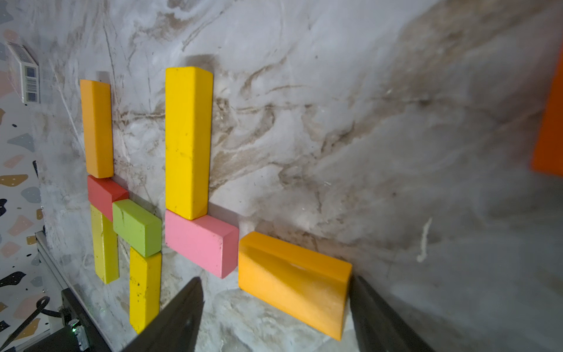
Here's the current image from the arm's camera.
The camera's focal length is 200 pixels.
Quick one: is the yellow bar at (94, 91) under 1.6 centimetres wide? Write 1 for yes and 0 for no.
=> 0
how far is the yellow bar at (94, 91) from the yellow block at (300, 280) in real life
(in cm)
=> The direct distance between the yellow block at (300, 280) and the yellow bar at (94, 91) works out to 23.9 centimetres.
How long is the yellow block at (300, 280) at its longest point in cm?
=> The length of the yellow block at (300, 280) is about 5.8 centimetres.
